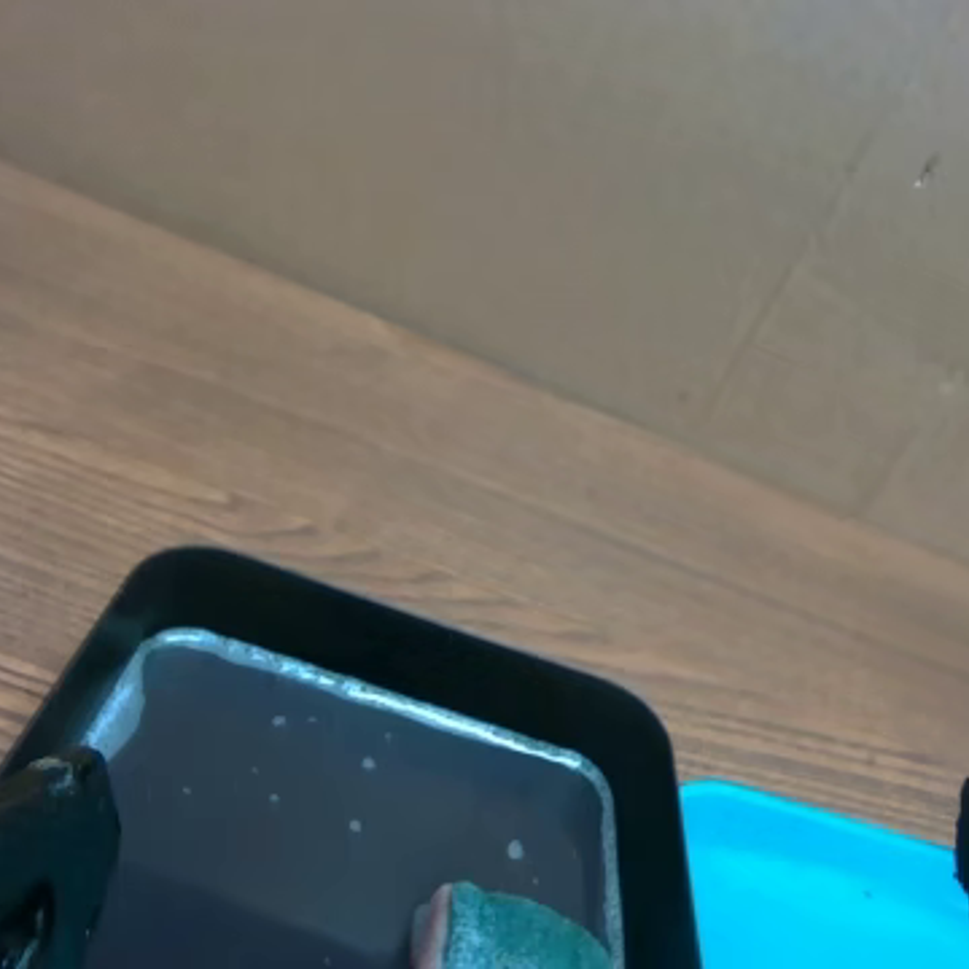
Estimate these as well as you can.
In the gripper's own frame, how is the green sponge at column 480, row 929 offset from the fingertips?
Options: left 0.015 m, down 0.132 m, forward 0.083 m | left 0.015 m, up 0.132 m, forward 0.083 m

left 0.015 m, down 0.132 m, forward 0.083 m

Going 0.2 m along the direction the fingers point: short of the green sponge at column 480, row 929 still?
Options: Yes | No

No

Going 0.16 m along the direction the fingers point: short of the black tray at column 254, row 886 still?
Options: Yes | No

No

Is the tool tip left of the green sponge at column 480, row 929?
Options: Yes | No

No

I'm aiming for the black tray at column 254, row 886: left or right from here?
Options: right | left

left

